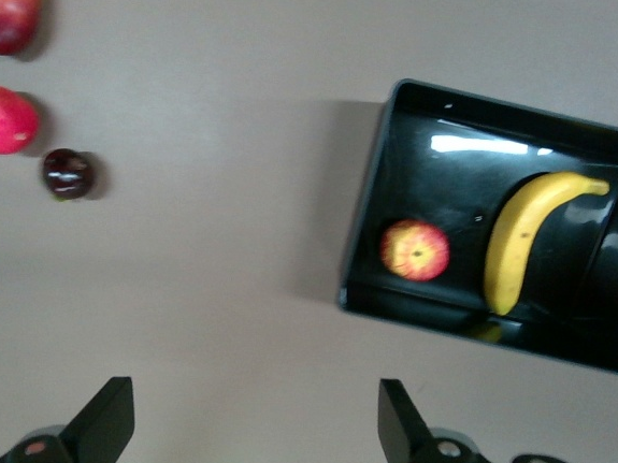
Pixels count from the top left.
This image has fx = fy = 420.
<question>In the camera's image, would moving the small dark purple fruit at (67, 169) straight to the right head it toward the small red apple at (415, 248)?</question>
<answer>yes</answer>
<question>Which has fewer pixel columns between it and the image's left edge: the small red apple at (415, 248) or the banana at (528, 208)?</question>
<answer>the small red apple</answer>
